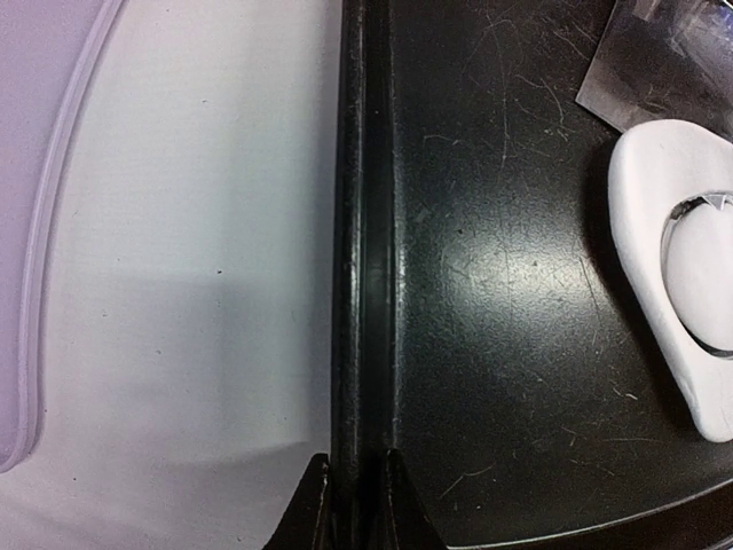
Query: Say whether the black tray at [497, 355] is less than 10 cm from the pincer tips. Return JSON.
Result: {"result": true}
